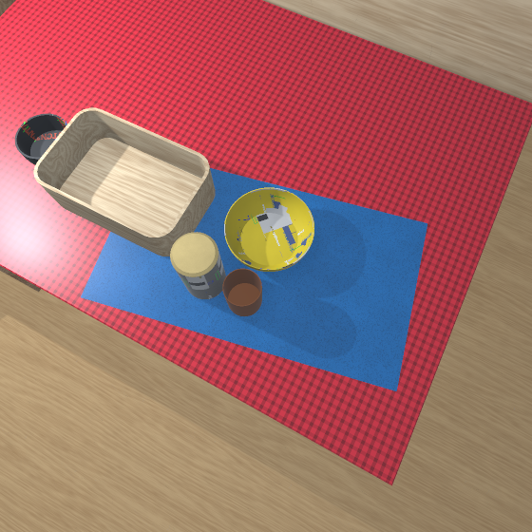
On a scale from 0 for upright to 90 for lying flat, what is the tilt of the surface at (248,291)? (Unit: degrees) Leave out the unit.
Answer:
90
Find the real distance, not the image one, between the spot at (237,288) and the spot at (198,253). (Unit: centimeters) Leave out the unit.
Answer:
12.7
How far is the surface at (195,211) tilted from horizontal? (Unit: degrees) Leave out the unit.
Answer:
90
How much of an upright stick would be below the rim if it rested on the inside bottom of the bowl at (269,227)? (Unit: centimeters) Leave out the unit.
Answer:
4.4
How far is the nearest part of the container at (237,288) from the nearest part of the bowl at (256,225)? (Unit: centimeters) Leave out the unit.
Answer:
1.1
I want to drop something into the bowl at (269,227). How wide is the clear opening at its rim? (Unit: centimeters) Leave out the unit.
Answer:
13.9
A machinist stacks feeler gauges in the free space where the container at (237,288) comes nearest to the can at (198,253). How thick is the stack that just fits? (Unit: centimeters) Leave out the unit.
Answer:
0.9
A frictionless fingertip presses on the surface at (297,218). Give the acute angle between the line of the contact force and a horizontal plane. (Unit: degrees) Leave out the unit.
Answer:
37
